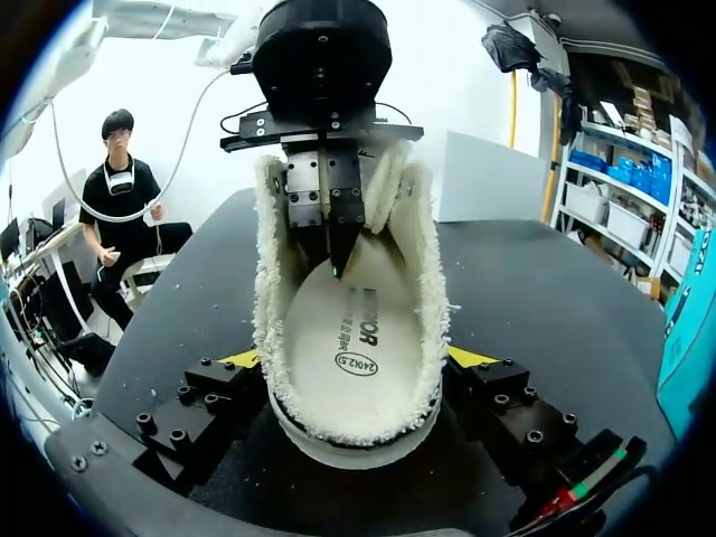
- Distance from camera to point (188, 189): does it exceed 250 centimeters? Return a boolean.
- false
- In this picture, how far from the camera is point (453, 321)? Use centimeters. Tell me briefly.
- About 15.4 centimeters from the camera.
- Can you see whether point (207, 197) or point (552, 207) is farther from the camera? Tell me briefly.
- Point (552, 207) sits farther back.
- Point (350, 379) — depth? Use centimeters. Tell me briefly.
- Looks like 8.0 centimeters.
